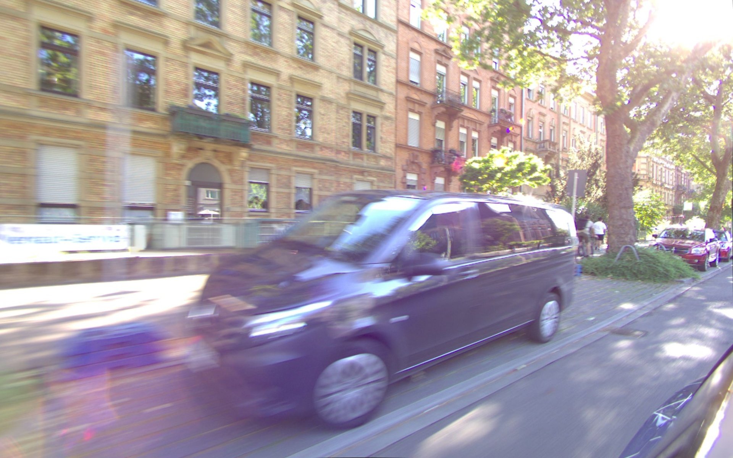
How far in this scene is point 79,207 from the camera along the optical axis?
488 inches

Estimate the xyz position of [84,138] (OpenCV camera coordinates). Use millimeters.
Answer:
(-9098, -2711, 12426)

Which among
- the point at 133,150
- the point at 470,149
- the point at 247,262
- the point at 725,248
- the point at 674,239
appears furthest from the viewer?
the point at 470,149

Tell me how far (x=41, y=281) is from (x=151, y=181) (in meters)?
7.33

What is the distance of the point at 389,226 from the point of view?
3257 millimetres

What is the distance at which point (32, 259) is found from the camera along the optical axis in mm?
7178

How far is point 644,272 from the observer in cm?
1062

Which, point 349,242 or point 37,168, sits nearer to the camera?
point 349,242

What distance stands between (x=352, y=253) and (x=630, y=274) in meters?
10.7

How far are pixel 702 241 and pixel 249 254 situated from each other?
1678 centimetres

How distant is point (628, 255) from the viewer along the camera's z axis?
11.3 meters

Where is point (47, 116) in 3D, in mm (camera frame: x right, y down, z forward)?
(-9753, -3232, 11760)

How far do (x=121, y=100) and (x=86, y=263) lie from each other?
5.41 meters

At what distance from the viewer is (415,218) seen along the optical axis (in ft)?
10.7

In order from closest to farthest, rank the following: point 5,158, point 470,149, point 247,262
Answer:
point 247,262, point 5,158, point 470,149

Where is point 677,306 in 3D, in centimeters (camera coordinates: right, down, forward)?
(609, 152, 729)

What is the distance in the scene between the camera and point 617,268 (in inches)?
430

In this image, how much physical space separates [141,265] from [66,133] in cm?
709

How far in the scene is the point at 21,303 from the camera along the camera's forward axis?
5778 mm

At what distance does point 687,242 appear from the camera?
45.2 ft

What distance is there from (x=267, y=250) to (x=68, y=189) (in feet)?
40.9

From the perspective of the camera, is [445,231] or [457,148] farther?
[457,148]

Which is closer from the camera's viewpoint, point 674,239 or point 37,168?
point 37,168
